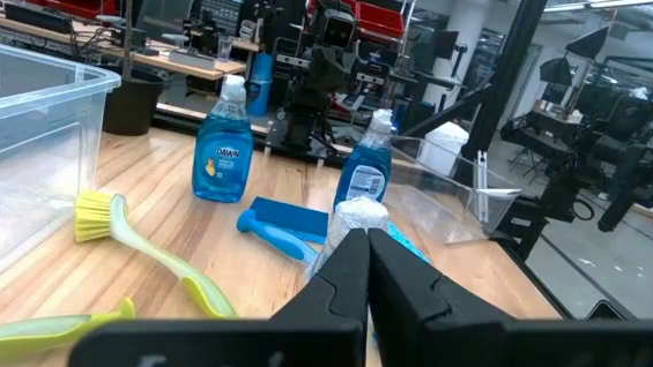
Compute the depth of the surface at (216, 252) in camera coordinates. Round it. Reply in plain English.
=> Around 40 centimetres.
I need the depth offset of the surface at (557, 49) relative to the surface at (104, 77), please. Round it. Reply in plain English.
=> The surface at (557, 49) is farther by 463 centimetres.
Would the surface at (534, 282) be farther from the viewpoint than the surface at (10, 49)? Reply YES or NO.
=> YES
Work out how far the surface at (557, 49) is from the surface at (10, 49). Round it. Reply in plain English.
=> Around 602 centimetres, point to point.
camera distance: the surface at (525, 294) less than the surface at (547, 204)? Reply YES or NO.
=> YES
